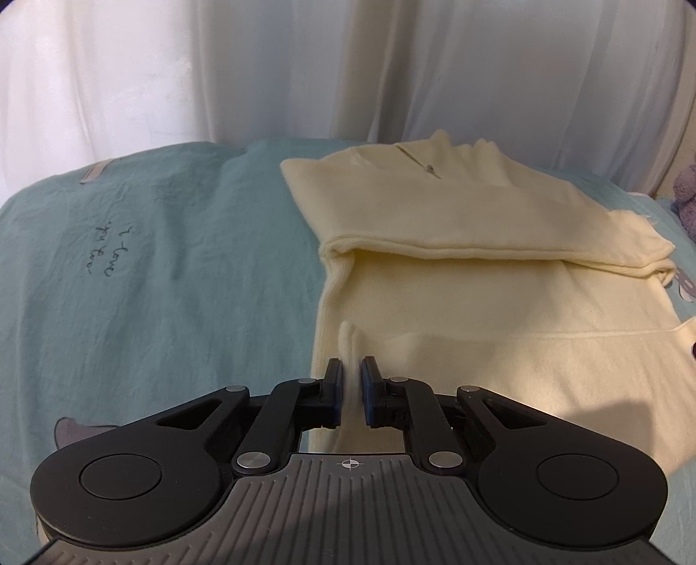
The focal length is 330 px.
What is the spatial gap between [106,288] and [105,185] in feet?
0.641

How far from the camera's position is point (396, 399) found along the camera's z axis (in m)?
0.099

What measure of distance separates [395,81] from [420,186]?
9.38 inches

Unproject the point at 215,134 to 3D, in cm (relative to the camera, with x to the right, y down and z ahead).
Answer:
(-19.1, -22.0, 40.6)

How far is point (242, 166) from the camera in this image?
0.334 meters

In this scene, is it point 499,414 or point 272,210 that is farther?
point 272,210

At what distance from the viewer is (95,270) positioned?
213 mm

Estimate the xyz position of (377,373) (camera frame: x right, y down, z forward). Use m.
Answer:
(0.011, 0.032, 0.117)

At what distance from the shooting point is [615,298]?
8.41 inches

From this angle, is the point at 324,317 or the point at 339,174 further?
the point at 339,174

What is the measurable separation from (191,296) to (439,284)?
0.169 metres

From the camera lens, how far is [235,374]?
169 mm

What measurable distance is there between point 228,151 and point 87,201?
194 millimetres

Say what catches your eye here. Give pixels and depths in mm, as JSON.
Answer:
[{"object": "grey tag", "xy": [98, 170], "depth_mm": 332}]

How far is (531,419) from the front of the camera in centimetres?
7.2

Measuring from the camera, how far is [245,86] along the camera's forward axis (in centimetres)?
36.9

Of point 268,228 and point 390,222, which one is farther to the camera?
point 268,228

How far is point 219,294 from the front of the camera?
0.685 ft
